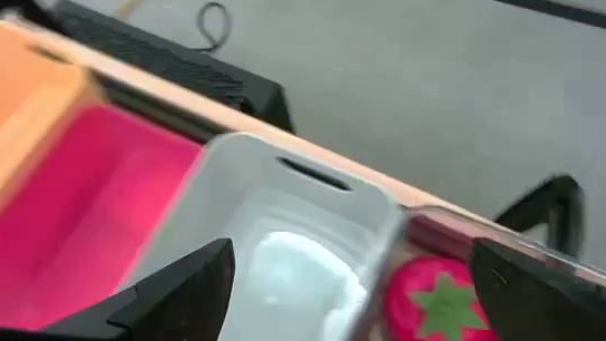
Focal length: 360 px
Input: Should the camera swing right or left to bring the red-orange tomato near (414, 276) toward the centre of the view?
Output: Right.
Input: If only the right half of the picture were kept, would the red tomato near (433, 314) be cropped out?
Output: No.
